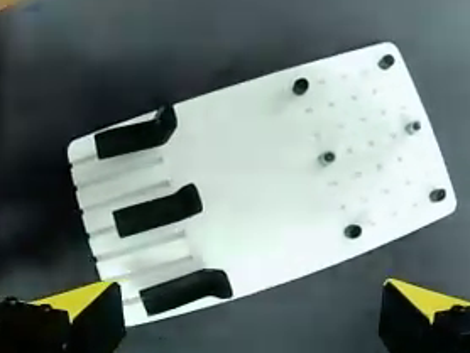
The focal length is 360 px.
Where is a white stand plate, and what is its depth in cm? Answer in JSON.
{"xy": [281, 215], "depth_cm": 26.8}
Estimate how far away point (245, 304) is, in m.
0.26
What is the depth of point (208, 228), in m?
0.26
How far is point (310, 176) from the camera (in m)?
0.27
